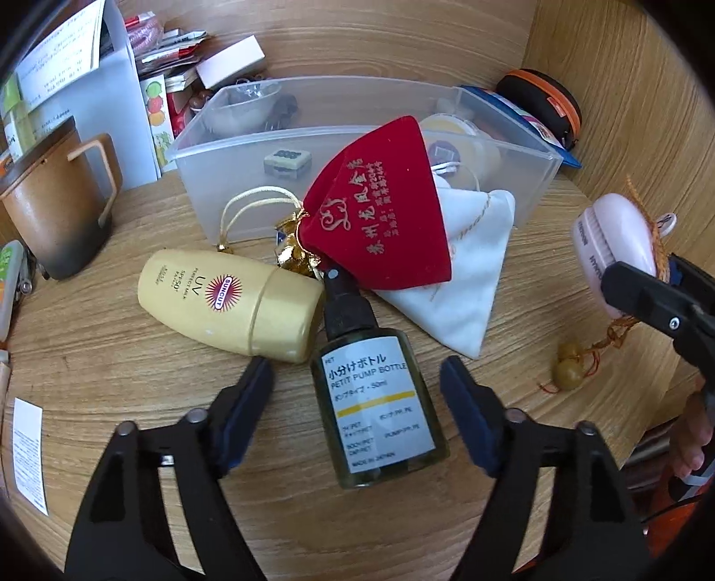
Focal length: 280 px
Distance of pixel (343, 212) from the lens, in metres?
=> 0.114
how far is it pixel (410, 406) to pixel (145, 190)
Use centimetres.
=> 29.5
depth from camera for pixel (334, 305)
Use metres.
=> 0.116
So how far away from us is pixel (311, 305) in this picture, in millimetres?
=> 119
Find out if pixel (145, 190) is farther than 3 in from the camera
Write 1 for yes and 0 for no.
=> 1
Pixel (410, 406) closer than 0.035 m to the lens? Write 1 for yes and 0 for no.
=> 0
